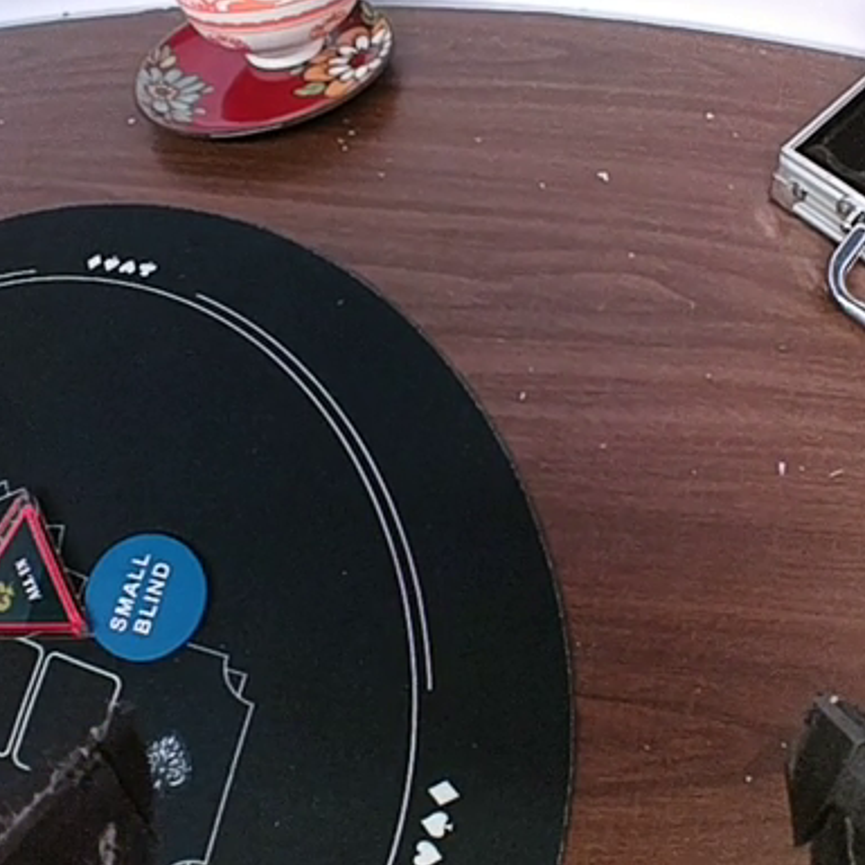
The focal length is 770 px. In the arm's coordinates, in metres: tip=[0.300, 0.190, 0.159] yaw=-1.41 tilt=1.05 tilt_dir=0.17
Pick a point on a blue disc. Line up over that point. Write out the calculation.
Blue disc: at (147, 591)
Spot straight below the gripper: (495, 809)
Error right in the picture: about -0.124 m
Error up in the picture: about 0.072 m
Picture right, in the arm's axes = (cos(yaw), sin(yaw)) = (cos(-1.41), sin(-1.41)) = (0.160, -0.987)
Picture up, in the arm's axes = (-sin(yaw), cos(yaw)) = (0.987, 0.160)
Move = error right * picture right + error up * picture up = -0.124 * (0.160, -0.987) + 0.072 * (0.987, 0.160) = (0.051, 0.134) m
New position = tip + move = (0.300, 0.190) + (0.051, 0.134) = (0.351, 0.324) m
Distance to move = sqrt(0.051^2 + 0.134^2) = 0.143 m
Lined up to begin with (within 0.02 m)? 0.143 >= 0.02, so no
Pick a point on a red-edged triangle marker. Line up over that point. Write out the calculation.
Red-edged triangle marker: at (16, 591)
Spot straight below the gripper: (495, 809)
Error right in the picture: about -0.180 m
Error up in the picture: about 0.067 m
Picture right, in the arm's axes = (cos(yaw), sin(yaw)) = (cos(-1.41), sin(-1.41)) = (0.160, -0.987)
Picture up, in the arm's axes = (-sin(yaw), cos(yaw)) = (0.987, 0.160)
Move = error right * picture right + error up * picture up = -0.180 * (0.160, -0.987) + 0.067 * (0.987, 0.160) = (0.037, 0.188) m
New position = tip + move = (0.300, 0.190) + (0.037, 0.188) = (0.337, 0.378) m
Distance to move = sqrt(0.037^2 + 0.188^2) = 0.192 m
Lined up to begin with (within 0.02 m)? 0.192 >= 0.02, so no
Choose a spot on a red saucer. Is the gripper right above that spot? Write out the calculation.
Red saucer: at (197, 88)
Spot straight below the gripper: (495, 809)
Error right in the picture: about -0.166 m
Error up in the picture: about 0.370 m
Picture right, in the arm's axes = (cos(yaw), sin(yaw)) = (cos(-1.41), sin(-1.41)) = (0.160, -0.987)
Picture up, in the arm's axes = (-sin(yaw), cos(yaw)) = (0.987, 0.160)
Move = error right * picture right + error up * picture up = -0.166 * (0.160, -0.987) + 0.370 * (0.987, 0.160) = (0.339, 0.223) m
New position = tip + move = (0.300, 0.190) + (0.339, 0.223) = (0.639, 0.413) m
Distance to move = sqrt(0.339^2 + 0.223^2) = 0.406 m
Lined up (within 0.02 m)? 0.406 >= 0.02, so no
